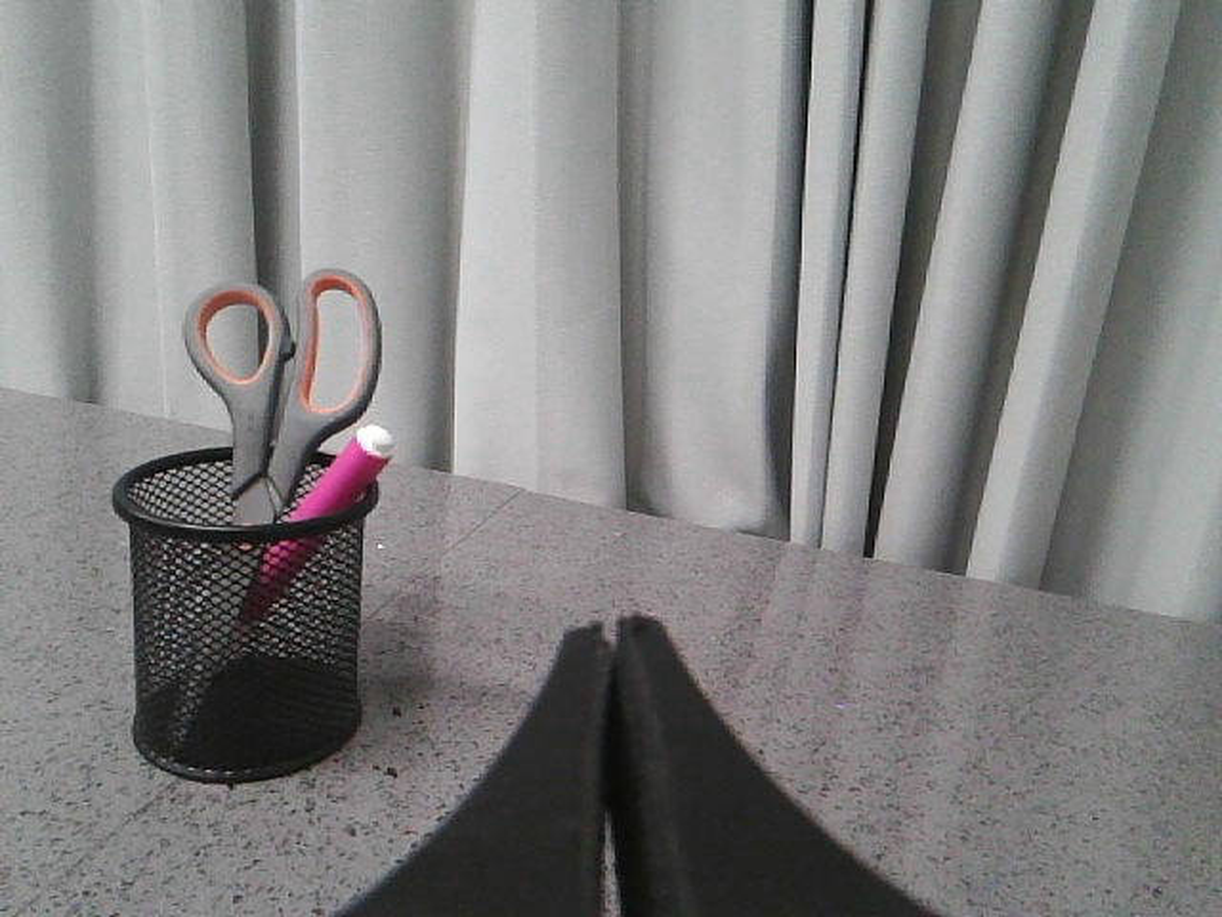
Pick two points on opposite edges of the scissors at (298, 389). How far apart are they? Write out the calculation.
Real span ≈ 6.1 cm
Edges: (229, 409), (378, 368)
Apparent span = √((378 − 229)² + (409 − 368)²) = 155 px
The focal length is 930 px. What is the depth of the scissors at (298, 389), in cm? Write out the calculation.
Depth = focal length × real span / apparent span = 930 × 6.1 / 155 = 36.6 cm
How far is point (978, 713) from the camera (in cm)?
43.4
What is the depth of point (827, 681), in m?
0.447
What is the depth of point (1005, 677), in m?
0.469
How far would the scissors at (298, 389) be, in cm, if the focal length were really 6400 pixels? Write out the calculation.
Depth = focal length × real span / apparent span = 6400 × 6.1 / 155 = 251.9 cm
